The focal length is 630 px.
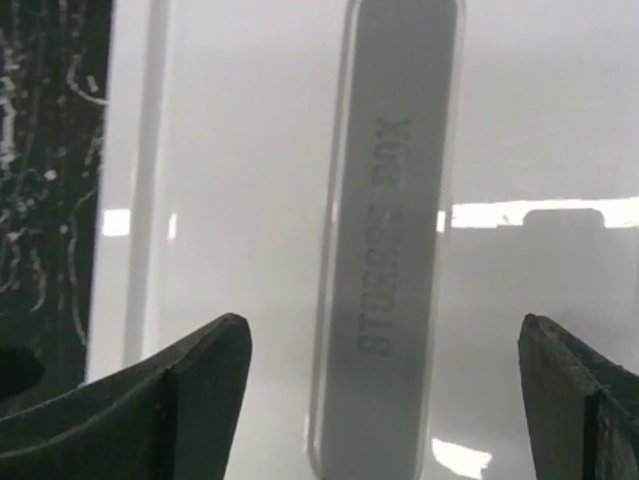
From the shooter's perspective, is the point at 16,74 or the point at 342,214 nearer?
the point at 342,214

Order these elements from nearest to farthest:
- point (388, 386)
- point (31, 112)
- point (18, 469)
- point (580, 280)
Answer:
point (18, 469), point (580, 280), point (388, 386), point (31, 112)

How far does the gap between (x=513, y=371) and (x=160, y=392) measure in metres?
0.110

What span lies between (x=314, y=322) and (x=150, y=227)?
6.5cm

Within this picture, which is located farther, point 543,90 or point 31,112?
point 31,112

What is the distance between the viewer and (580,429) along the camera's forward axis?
3.62 inches

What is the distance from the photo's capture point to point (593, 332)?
168mm

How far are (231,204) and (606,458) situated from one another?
15.0 centimetres

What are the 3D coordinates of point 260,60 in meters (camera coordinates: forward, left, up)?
(0.205, 0.018, 0.057)

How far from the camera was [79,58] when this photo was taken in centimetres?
42.7

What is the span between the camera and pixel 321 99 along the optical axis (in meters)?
0.198

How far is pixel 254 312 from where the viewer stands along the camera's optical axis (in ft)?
0.676

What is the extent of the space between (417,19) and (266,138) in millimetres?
59

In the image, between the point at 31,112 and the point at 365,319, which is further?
the point at 31,112

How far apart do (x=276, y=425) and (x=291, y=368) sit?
1.9 centimetres

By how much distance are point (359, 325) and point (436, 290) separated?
2.7 centimetres

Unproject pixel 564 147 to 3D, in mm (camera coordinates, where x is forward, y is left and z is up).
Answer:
(171, -69, 26)

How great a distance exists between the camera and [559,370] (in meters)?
0.104

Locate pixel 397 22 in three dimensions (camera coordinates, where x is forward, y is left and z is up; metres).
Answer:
(0.190, -0.024, 0.065)

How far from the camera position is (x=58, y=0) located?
43.3cm

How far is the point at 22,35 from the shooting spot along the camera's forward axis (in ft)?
1.454

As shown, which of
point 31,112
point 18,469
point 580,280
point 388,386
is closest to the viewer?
point 18,469

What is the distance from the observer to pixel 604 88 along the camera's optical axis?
16.7 centimetres
